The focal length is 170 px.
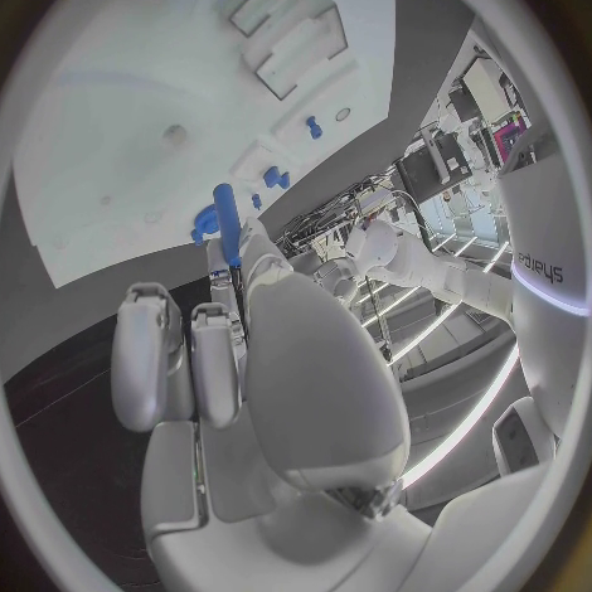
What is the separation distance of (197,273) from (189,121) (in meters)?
0.482

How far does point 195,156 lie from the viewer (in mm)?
128

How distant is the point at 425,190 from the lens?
0.990 m

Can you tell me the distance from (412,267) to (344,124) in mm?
305

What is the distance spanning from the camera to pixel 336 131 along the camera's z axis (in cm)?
20.3

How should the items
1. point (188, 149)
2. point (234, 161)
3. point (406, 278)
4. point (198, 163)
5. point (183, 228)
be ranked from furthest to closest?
point (406, 278)
point (183, 228)
point (234, 161)
point (198, 163)
point (188, 149)

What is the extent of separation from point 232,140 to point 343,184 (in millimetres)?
469

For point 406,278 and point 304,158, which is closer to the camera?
point 304,158

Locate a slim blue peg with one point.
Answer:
(227, 222)

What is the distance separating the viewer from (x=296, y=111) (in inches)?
5.46

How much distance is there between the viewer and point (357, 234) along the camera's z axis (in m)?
0.331

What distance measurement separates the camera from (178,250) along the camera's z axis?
27.8 centimetres

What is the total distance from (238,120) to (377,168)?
1.819 feet

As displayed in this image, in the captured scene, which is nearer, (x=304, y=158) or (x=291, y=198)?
(x=304, y=158)

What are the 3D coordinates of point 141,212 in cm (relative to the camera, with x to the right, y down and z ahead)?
(-17.1, -7.5, 13.2)

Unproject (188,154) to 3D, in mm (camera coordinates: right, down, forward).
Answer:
(-100, -107, 118)

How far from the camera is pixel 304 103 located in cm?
13.2

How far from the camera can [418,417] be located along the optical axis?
2024 millimetres
